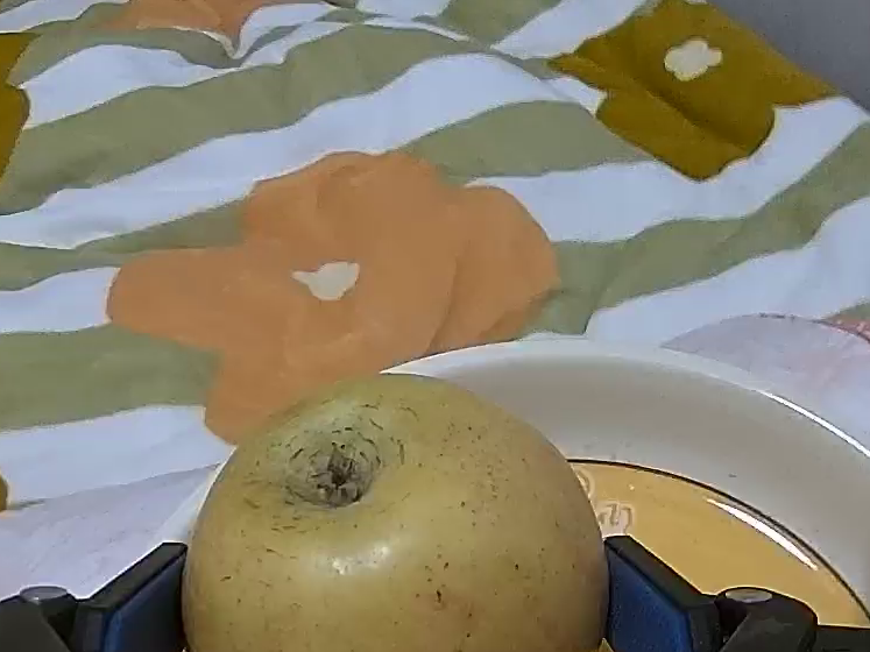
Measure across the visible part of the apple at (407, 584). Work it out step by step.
Actual span ≈ 6.2 cm
Opposite edges: (183, 584), (607, 584)
Span in the image = 607 − 183 = 424 px
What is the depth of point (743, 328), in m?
0.285
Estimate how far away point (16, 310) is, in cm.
55.1
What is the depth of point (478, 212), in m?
0.565
